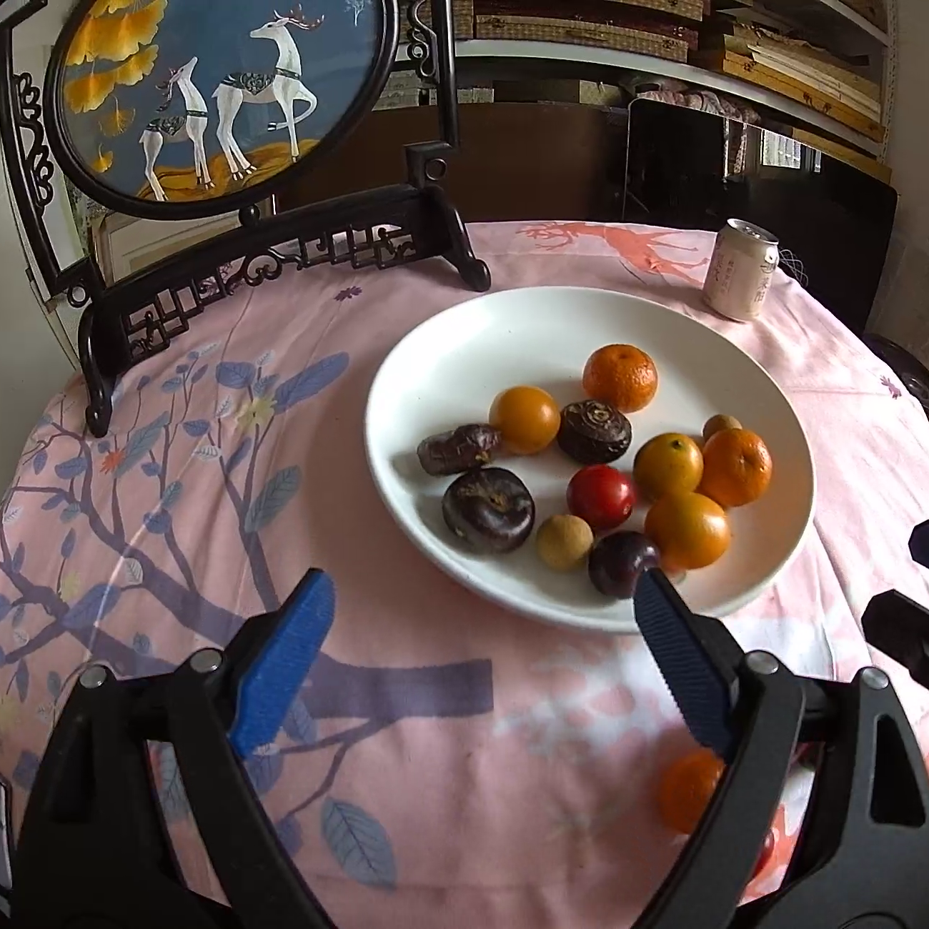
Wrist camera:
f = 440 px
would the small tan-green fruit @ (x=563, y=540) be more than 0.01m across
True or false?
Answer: True
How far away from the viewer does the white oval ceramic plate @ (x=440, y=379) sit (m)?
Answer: 0.270m
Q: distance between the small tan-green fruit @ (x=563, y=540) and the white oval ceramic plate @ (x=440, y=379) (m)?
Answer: 0.137m
